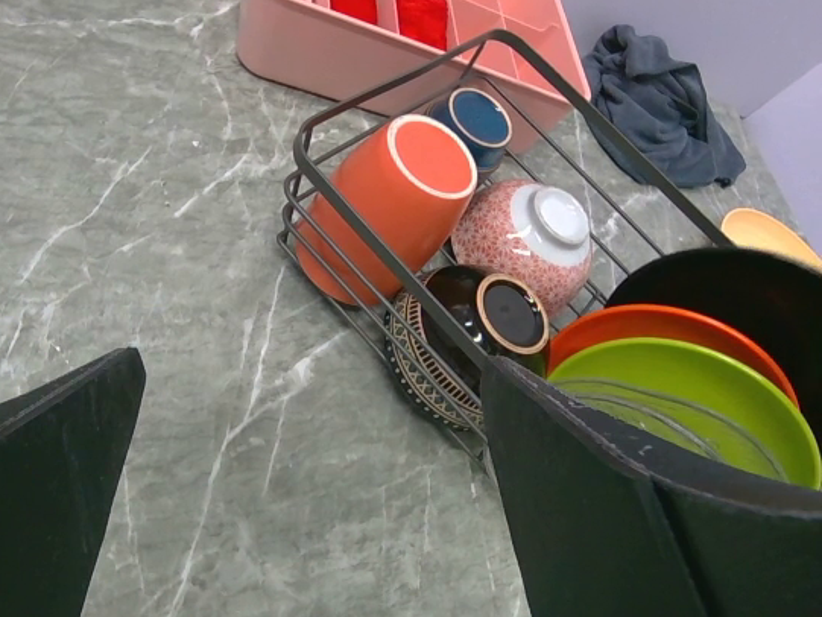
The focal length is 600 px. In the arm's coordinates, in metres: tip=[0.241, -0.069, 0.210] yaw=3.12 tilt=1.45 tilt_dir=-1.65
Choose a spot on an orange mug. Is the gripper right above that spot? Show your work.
Orange mug: at (407, 178)
Going straight down, the gripper lands at: (165, 515)
Offset right in the image ≈ 0.077 m
Offset up in the image ≈ 0.150 m
Image right, in the arm's axes = (cos(yaw), sin(yaw)) = (cos(3.12), sin(3.12)) = (-1.000, 0.022)
Image up, in the arm's axes = (-sin(yaw), cos(yaw)) = (-0.022, -1.000)
Move = offset right × image right + offset up × image up = 0.077 × (-1.000, 0.022) + 0.150 × (-0.022, -1.000) = (-0.080, -0.148) m
Target = tip + move = (0.241, -0.069) + (-0.080, -0.148) = (0.161, -0.217) m
Length of the move = √((-0.080)² + (-0.148)²) = 0.168 m
Lined up (within 0.02 m)? 0.168 ≥ 0.02, so no
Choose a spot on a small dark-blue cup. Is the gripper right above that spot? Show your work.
Small dark-blue cup: at (479, 120)
Going straight down, the gripper lands at: (165, 515)
Offset right in the image ≈ 0.148 m
Offset up in the image ≈ 0.245 m
Image right, in the arm's axes = (cos(yaw), sin(yaw)) = (cos(3.12), sin(3.12)) = (-1.000, 0.022)
Image up, in the arm's axes = (-sin(yaw), cos(yaw)) = (-0.022, -1.000)
Move = offset right × image right + offset up × image up = 0.148 × (-1.000, 0.022) + 0.245 × (-0.022, -1.000) = (-0.153, -0.242) m
Target = tip + move = (0.241, -0.069) + (-0.153, -0.242) = (0.088, -0.311) m
Length of the move = √((-0.153)² + (-0.242)²) = 0.286 m
Lined up (within 0.02 m)? 0.286 ≥ 0.02, so no
